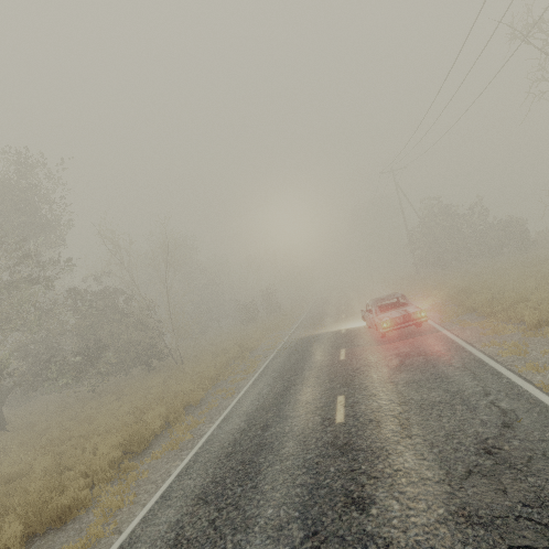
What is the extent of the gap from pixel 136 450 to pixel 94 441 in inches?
78.3

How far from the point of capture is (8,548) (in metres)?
6.73

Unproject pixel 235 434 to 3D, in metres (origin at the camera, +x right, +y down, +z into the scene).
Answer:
(-0.93, 3.85, 8.57)

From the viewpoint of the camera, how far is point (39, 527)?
7.10 metres

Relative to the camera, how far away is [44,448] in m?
12.1

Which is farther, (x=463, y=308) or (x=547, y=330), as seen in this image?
(x=463, y=308)

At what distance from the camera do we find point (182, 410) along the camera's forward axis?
12.2m

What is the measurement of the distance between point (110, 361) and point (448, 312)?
61.9 feet

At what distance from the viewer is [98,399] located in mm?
19071

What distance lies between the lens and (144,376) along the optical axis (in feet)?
74.4

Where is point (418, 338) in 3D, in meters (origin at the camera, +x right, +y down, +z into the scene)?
(4.97, 2.23, 12.13)

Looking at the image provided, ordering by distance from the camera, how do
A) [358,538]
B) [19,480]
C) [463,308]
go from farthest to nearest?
1. [463,308]
2. [19,480]
3. [358,538]

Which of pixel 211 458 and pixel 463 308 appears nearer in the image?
pixel 211 458

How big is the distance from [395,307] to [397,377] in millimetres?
6061

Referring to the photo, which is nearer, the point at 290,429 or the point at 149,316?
the point at 290,429

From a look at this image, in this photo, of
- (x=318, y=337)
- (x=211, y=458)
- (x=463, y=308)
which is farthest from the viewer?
(x=318, y=337)

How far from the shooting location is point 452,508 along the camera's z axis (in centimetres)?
415

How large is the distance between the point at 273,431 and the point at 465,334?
7.51m

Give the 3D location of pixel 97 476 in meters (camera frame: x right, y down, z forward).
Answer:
(-4.27, 4.90, 8.72)

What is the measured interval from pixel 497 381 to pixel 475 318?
708 cm

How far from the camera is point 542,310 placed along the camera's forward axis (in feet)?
33.5

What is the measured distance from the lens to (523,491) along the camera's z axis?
4.13 meters

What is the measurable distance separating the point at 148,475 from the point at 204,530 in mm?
3768
